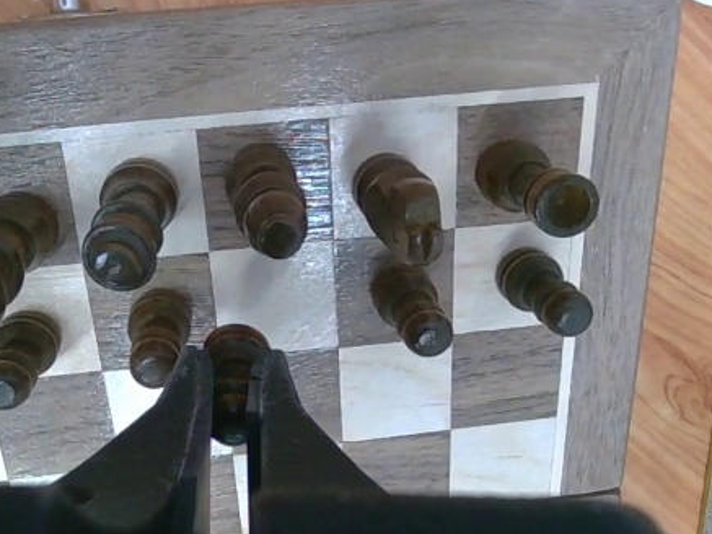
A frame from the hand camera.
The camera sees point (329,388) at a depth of 7.4 inches.
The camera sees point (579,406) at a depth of 8.1 inches.
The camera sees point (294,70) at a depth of 6.2 inches.
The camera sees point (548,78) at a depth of 6.7 inches.
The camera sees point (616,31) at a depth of 6.7 inches.
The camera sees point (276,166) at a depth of 6.0 inches.
